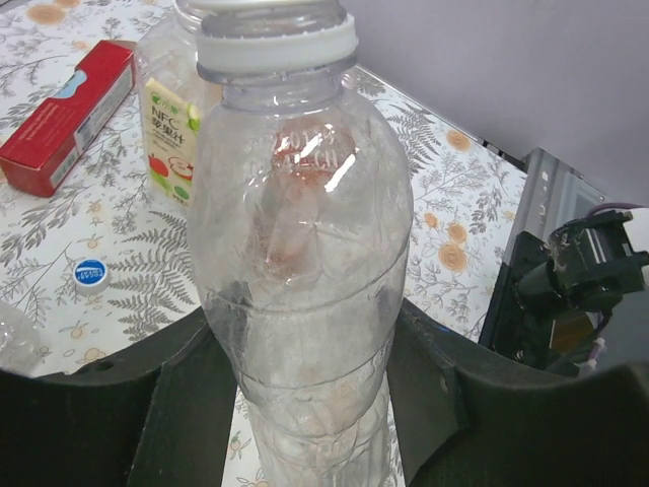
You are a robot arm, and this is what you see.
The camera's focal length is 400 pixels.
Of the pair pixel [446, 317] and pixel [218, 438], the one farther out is pixel [446, 317].
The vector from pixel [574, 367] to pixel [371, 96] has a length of 45.9 cm.
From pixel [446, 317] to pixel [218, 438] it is 39.1 cm.
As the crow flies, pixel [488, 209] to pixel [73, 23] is 61.1 cm.
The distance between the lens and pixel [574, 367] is 47.4 cm.
